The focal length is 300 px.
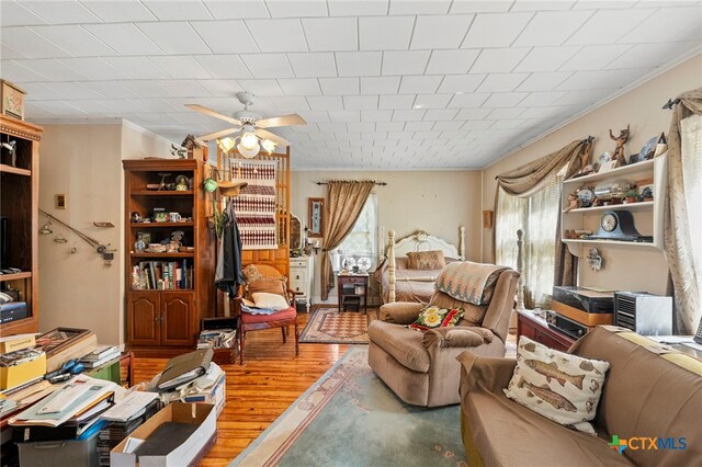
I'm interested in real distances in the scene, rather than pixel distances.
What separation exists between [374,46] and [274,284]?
2.82 m

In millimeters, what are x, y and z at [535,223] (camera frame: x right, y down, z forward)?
(2454, -138, 3975)

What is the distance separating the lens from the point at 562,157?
3215mm

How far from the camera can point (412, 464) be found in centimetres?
177

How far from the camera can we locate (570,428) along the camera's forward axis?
1.44m

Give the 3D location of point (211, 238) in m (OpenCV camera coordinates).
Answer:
(-1.74, 0.06, 3.72)

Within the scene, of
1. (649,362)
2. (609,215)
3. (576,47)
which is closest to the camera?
(649,362)

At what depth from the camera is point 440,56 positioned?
6.86 ft

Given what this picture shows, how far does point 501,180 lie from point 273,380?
4.13 meters

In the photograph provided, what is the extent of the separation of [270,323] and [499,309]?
2.28 metres

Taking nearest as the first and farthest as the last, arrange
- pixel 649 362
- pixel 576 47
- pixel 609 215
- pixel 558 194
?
pixel 649 362
pixel 576 47
pixel 609 215
pixel 558 194

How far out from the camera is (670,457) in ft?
3.52

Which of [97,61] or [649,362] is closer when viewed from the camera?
[649,362]

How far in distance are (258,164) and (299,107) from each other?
1.40 meters

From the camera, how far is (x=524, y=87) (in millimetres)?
2529

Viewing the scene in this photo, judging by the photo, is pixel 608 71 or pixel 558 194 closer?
pixel 608 71

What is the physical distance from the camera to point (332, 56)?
2.09m

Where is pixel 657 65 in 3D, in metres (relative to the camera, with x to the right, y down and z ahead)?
(2.23, -1.23, 2.18)

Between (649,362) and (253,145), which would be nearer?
(649,362)

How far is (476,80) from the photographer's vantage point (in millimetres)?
2422

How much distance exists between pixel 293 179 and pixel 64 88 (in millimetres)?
3540

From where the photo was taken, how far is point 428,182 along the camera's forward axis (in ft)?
19.1

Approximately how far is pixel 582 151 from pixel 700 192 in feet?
3.83
